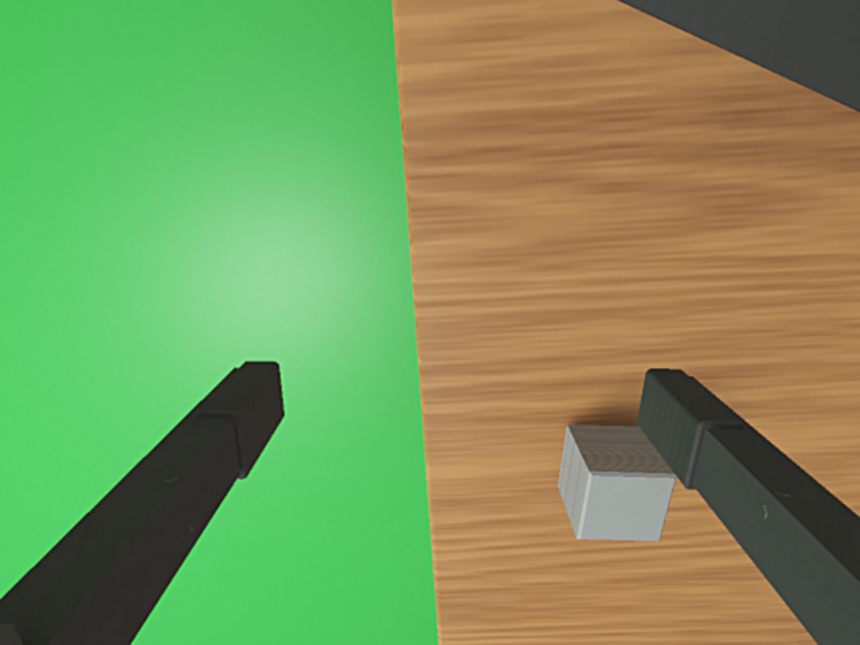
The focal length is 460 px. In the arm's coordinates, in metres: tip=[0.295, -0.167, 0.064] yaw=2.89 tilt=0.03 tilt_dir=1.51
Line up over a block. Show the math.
Block: pixel (614, 484)
Spot straight below the gripper: (450, 288)
Gap right in the picture ≈ 0.066 m
Gap up in the picture ≈ -0.069 m
Picture right, in the arm's axes = (cos(yaw), sin(yaw)) = (cos(2.89), sin(2.89)) = (-0.969, 0.249)
Picture up, in the arm's axes = (-sin(yaw), cos(yaw)) = (-0.249, -0.969)
Move = gap right × picture right + gap up × picture up = 0.066 × (-0.969, 0.249) + (-0.069) × (-0.249, -0.969) = (-0.047, 0.083) m
Goal = tip + move = (0.295, -0.167) + (-0.047, 0.083) = (0.248, -0.084) m
Length of the move = √((-0.047)² + 0.083²) = 0.095 m
Lined up to begin with (within 0.02 m)? 0.095 ≥ 0.02, so no
